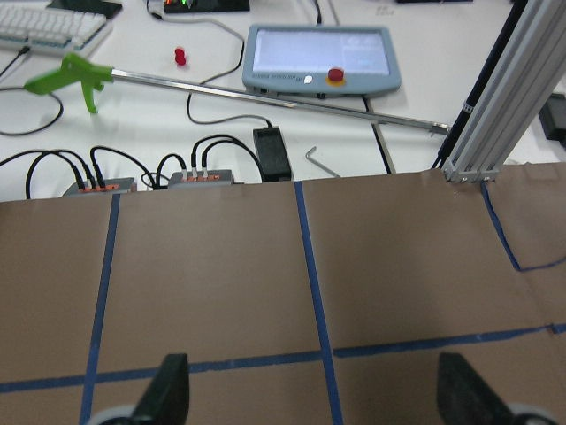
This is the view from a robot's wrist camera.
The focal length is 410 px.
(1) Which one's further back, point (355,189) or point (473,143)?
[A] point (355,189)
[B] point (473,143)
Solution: [A] point (355,189)
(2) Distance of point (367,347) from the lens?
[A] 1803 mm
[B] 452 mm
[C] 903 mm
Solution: [B] 452 mm
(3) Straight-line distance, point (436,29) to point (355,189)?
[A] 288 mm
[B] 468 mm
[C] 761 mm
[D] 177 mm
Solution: [C] 761 mm
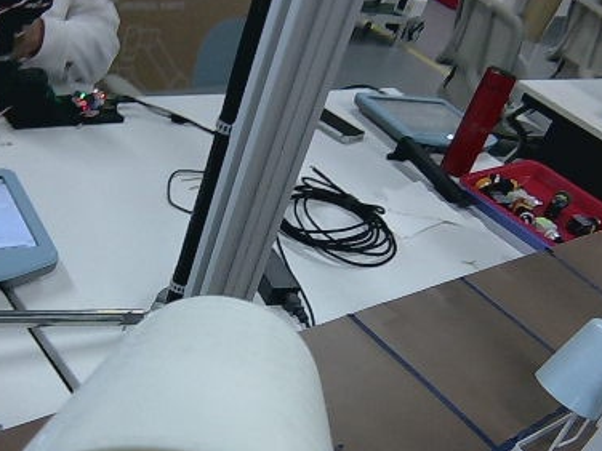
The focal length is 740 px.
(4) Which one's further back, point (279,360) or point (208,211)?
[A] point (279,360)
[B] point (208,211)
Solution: [B] point (208,211)
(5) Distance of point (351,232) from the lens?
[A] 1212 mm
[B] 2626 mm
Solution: [A] 1212 mm
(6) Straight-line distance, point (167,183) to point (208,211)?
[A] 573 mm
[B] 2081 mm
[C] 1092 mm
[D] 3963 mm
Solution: [A] 573 mm
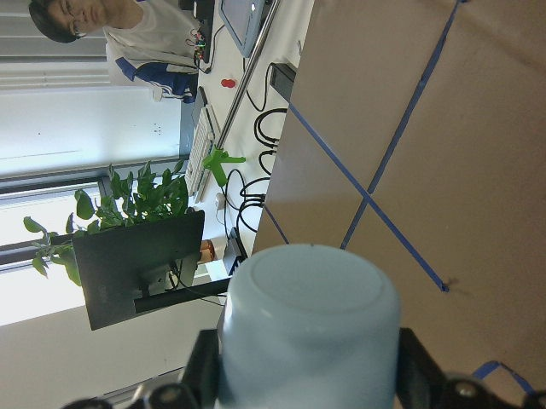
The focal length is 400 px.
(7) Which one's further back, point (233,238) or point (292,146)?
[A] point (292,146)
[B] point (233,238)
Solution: [B] point (233,238)
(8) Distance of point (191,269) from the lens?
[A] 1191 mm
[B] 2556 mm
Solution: [A] 1191 mm
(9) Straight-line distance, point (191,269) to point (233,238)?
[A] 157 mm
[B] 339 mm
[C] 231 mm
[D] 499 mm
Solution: [A] 157 mm
